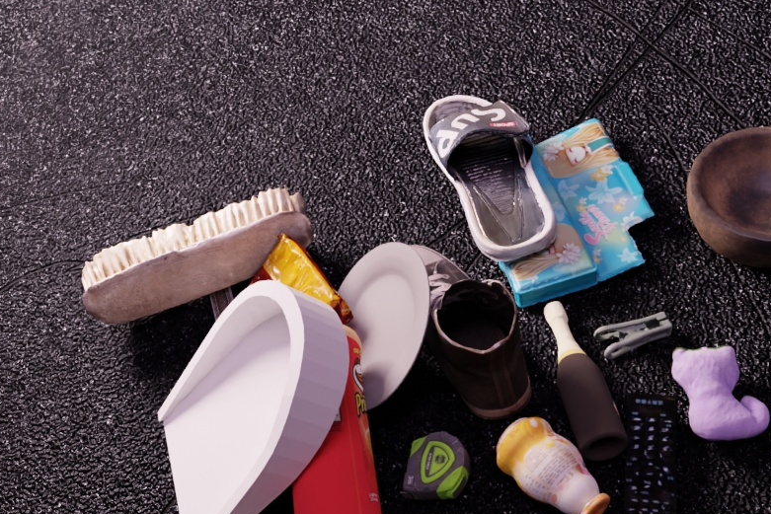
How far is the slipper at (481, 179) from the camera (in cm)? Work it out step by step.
Edge pixels: (462, 95), (517, 260)
True size across the view ≈ 19.6 cm
Size in the image = √((517 − 462)² + (260 − 95)²) = 174 px
Focal length ≈ 910 px
Distance from the camera = focal length × true size ÷ size in the image = 910 × 19.6 ÷ 174 = 102.5 cm
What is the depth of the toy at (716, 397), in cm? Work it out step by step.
Edge pixels: (674, 350), (766, 428)
True size across the view ≈ 11.4 cm
Size in the image = √((766 − 674)² + (428 − 350)²) = 121 px
Distance from the camera = focal length × true size ÷ size in the image = 910 × 11.4 ÷ 121 = 85.7 cm
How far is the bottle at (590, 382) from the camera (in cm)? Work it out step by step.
Edge pixels: (555, 300), (607, 460)
True size across the view ≈ 16.6 cm
Size in the image = √((607 − 555)² + (460 − 300)²) = 168 px
Distance from the camera = focal length × true size ÷ size in the image = 910 × 16.6 ÷ 168 = 89.9 cm
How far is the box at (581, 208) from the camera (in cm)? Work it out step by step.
Edge pixels: (498, 264), (645, 197)
True size across the view ≈ 18.3 cm
Size in the image = √((645 − 498)² + (264 − 197)²) = 162 px
Distance from the camera = focal length × true size ÷ size in the image = 910 × 18.3 ÷ 162 = 102.8 cm
